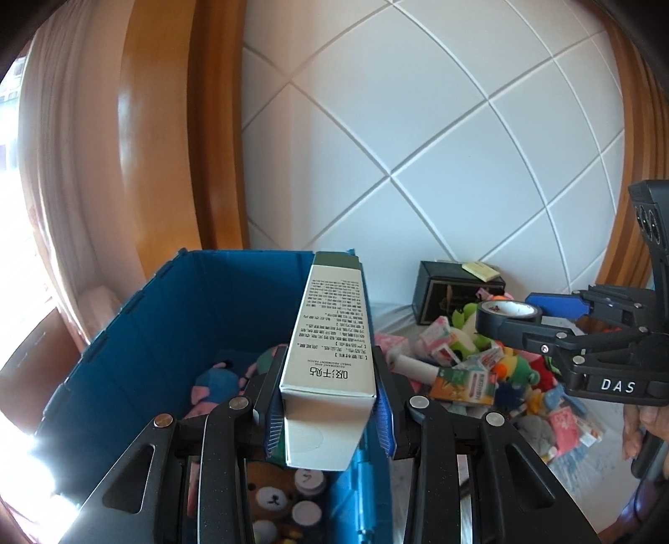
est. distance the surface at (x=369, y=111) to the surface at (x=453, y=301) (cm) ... 61.2
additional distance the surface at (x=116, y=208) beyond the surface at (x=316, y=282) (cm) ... 67.5
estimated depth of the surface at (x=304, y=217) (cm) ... 78.7
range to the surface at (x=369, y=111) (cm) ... 60.1
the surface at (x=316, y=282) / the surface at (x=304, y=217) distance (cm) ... 66.6
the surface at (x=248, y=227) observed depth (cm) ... 82.0
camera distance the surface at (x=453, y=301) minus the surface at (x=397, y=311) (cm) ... -13.3
